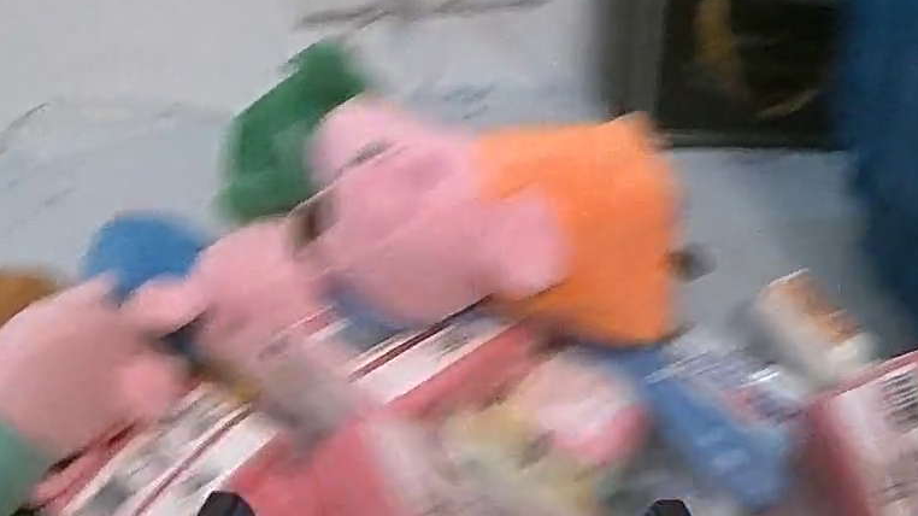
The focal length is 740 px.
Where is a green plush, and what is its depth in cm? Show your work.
Pixel: (264, 158)
Endpoints: (237, 220), (335, 44)
Span in the image = sqrt((335 - 237)^2 + (220 - 44)^2) = 201 px
Real span: about 12.3 cm
Distance = focal length * real span / span in the image = 740 * 12.3 / 201 = 45.3 cm
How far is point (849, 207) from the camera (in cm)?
59.5
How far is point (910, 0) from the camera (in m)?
0.348
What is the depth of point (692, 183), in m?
0.625
